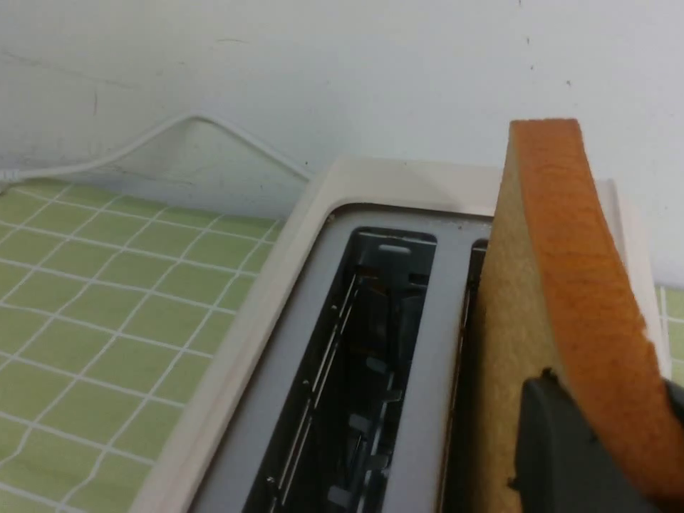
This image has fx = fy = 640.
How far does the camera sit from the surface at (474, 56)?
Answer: Approximately 15.9 inches.
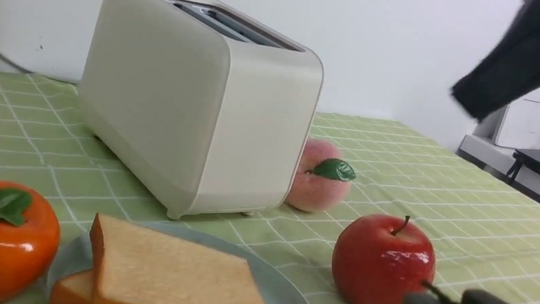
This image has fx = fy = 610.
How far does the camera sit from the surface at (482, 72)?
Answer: Approximately 15.3 inches.
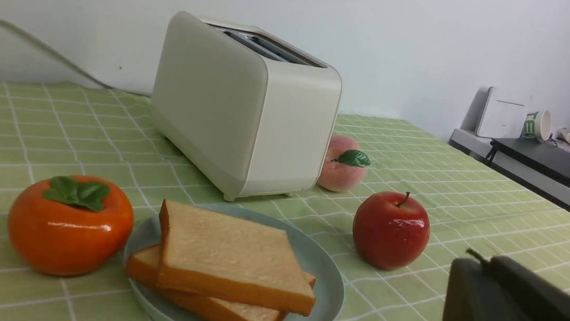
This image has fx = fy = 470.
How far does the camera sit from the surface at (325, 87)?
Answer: Approximately 19.7 inches.
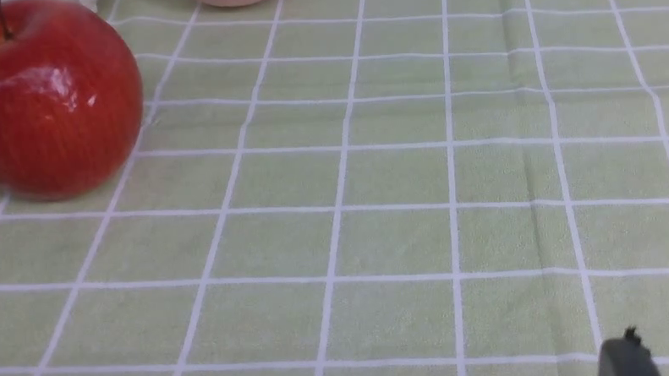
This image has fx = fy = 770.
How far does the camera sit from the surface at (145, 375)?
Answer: Approximately 10.5 inches.
